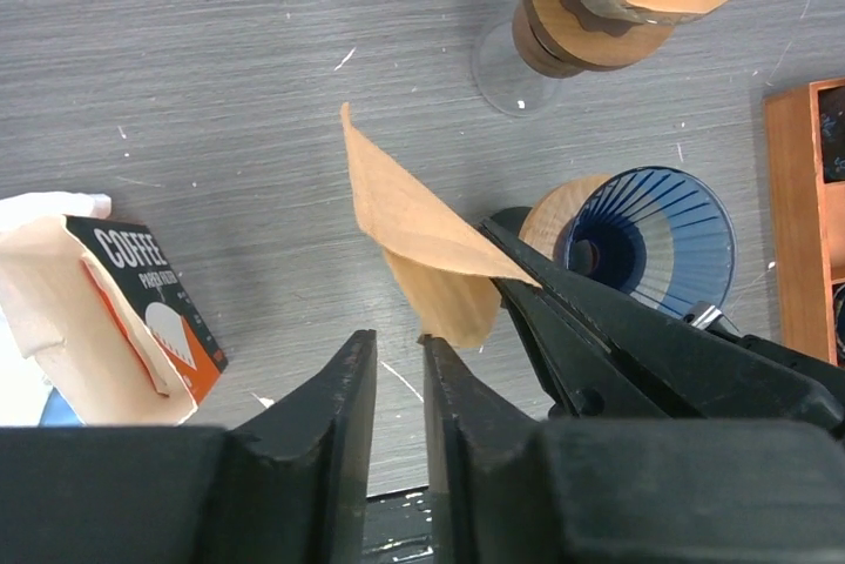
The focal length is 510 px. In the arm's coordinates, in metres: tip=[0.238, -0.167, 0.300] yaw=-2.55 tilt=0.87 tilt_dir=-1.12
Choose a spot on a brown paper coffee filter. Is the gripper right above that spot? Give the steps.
Brown paper coffee filter: at (443, 261)
Where the gripper would land: (345, 300)
Gap right in the image ≈ 0.014 m
Gap up in the image ≈ 0.024 m
Image right, in the arm's axes = (cos(yaw), sin(yaw)) = (cos(-2.55), sin(-2.55)) = (-0.830, -0.558)
Image up, in the arm's axes = (-sin(yaw), cos(yaw)) = (0.558, -0.830)
Move = gap right · image right + gap up · image up = 0.014 · (-0.830, -0.558) + 0.024 · (0.558, -0.830) = (0.002, -0.028) m
Goal = tip + move = (0.238, -0.167) + (0.002, -0.028) = (0.240, -0.195) m
Length of the move = √(0.002² + (-0.028)²) = 0.028 m
Lined up (within 0.02 m)? 0.028 ≥ 0.02, so no
